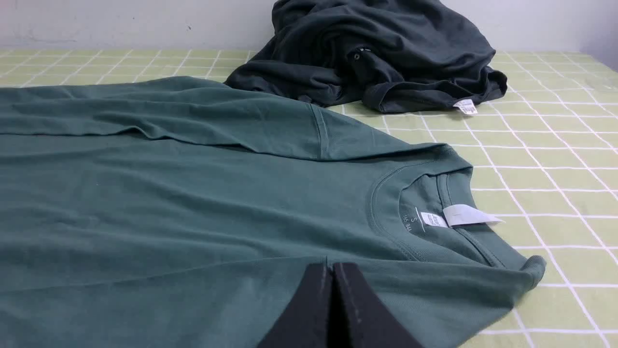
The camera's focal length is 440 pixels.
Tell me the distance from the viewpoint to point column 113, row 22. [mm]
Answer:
Around 713 millimeters.
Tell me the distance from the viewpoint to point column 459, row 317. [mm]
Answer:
Around 293 millimeters.
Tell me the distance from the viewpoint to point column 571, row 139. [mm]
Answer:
Around 499 millimeters.
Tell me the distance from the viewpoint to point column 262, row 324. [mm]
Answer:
Around 284 millimeters.
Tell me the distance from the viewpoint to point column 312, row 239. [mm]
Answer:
Around 353 millimeters.
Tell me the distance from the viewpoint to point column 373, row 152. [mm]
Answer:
Around 458 millimeters.
